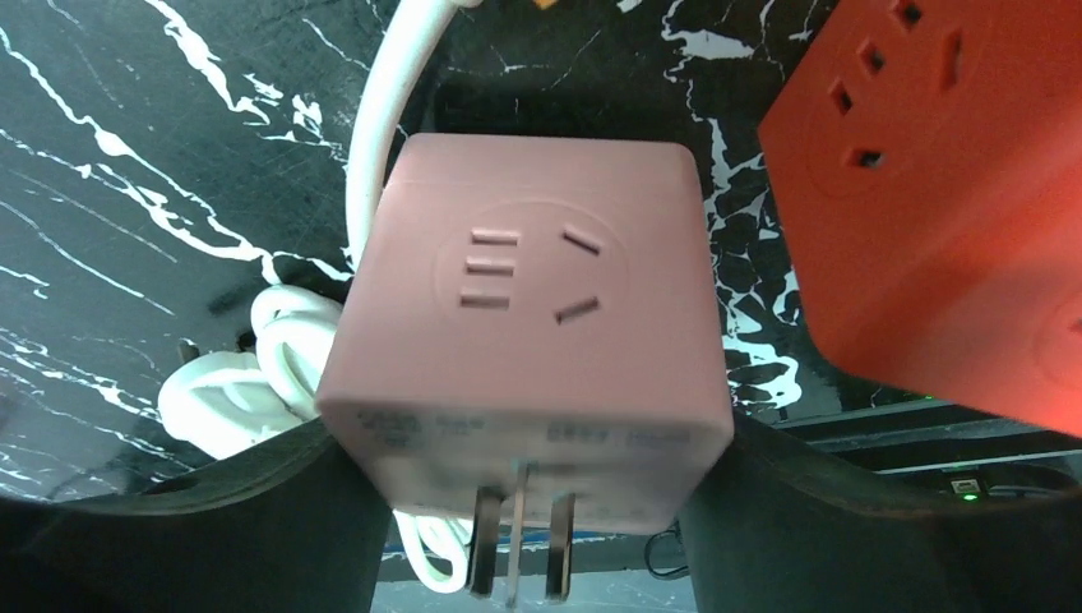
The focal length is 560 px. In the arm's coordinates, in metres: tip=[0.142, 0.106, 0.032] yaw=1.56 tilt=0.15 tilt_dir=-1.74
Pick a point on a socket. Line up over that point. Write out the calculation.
Socket: at (527, 351)
Where the gripper would land: (545, 322)
Gap right in the image ≈ 0.005 m (measured parallel to the ground, though from here the point appears left of the landing spot)
Gap up in the image ≈ 0.061 m (measured parallel to the ground, though from here the point appears below the landing spot)
Image right, in the arm's axes = (cos(yaw), sin(yaw)) = (cos(1.56), sin(1.56)) = (0.011, 1.000)
Image up, in the arm's axes = (-sin(yaw), cos(yaw)) = (-1.000, 0.011)
Move = gap right × image right + gap up × image up = 0.005 × (0.011, 1.000) + 0.061 × (-1.000, 0.011) = (-0.061, 0.006) m
Goal = tip + move = (0.142, 0.106) + (-0.061, 0.006) = (0.081, 0.112) m
Distance to move = √((-0.061)² + 0.006²) = 0.061 m
Lined up to begin with (within 0.02 m)? 0.061 ≥ 0.02, so no
